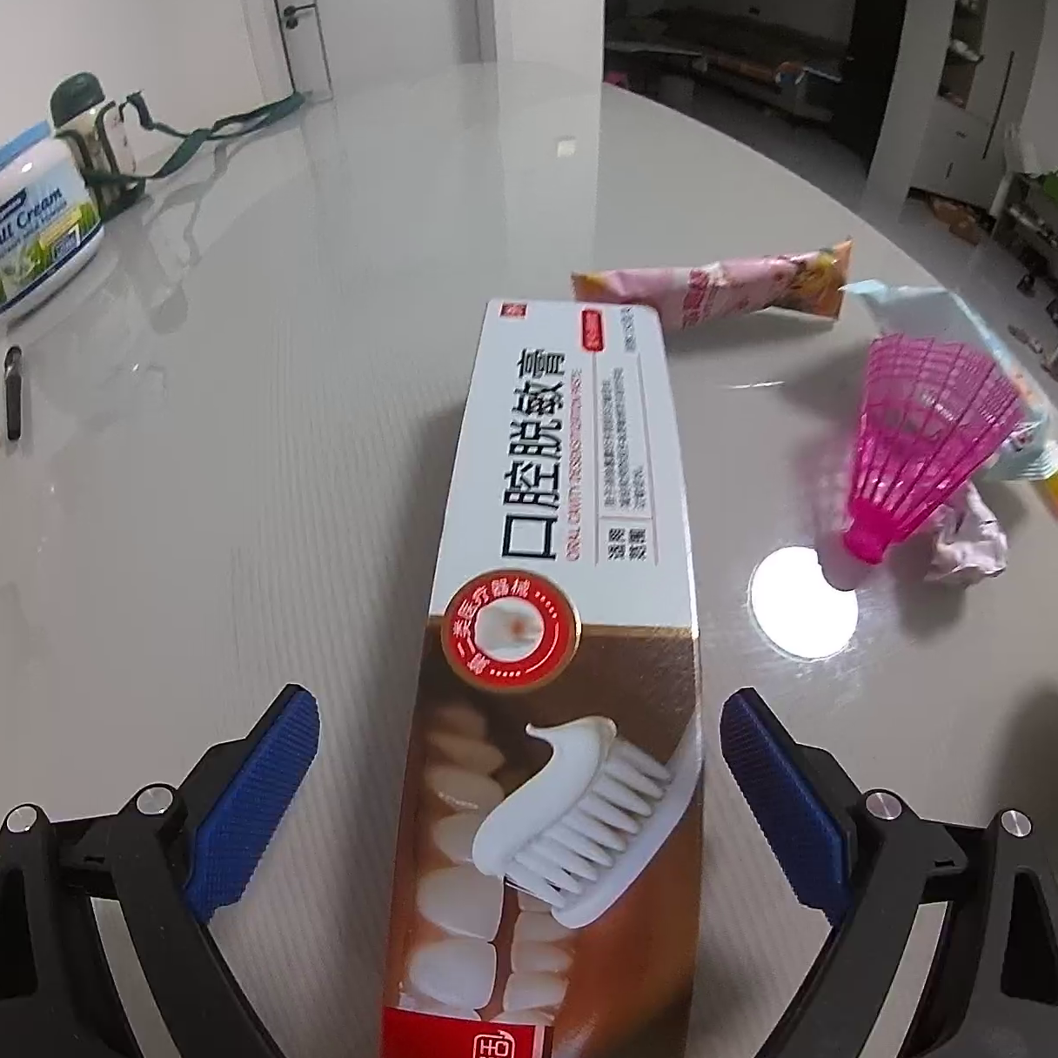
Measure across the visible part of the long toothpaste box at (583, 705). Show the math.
True size ~ 5.0 cm
Endpoints: (417, 692), (698, 714)
Size in pixels = sqrt((698 - 417)**2 + (714 - 692)**2) = 282 px
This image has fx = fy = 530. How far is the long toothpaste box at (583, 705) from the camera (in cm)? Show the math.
Distance from the camera = focal length * true size / size in pixels = 530 * 5.0 / 282 = 9.4 cm
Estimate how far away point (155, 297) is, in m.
0.248
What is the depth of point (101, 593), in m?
0.146
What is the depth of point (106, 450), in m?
0.181
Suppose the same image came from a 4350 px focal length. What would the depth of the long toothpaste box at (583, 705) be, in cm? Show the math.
Distance from the camera = focal length * true size / size in pixels = 4350 * 5.0 / 282 = 77.1 cm
